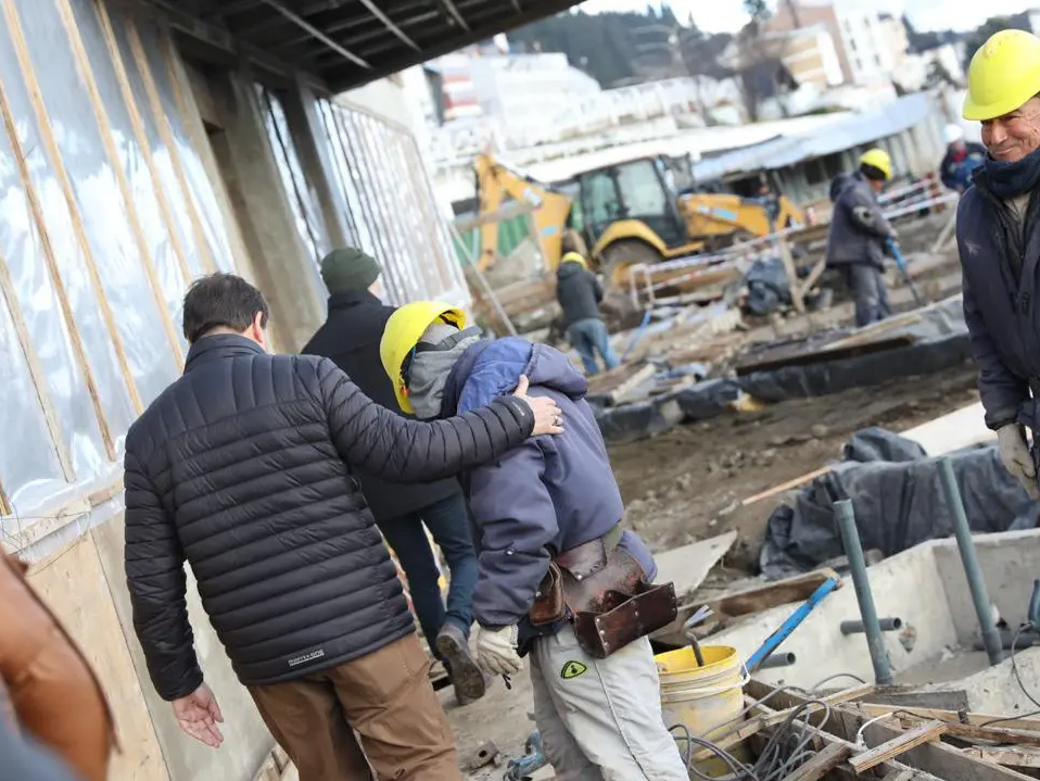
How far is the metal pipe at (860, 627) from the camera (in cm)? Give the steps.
Opposite edges: (839, 628), (902, 622)
Actual size ≈ 25.7 cm
Size in the image = √((902 - 839)² + (628 - 622)²) = 63 px
Focal length ≈ 1330 px
Distance = focal length · actual size / size in the image = 1330 · 25.7 / 63 = 542.6 cm
